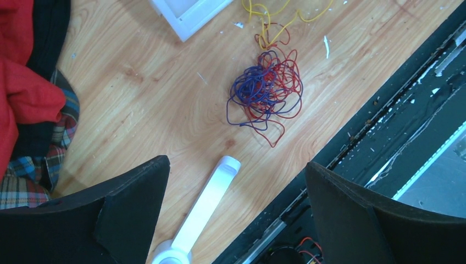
fingertip-to-plaid cloth at (x=31, y=175) lateral offset: 25.6 cm to the left
end effector approach distance the plaid cloth at (x=31, y=175): 6.1 cm
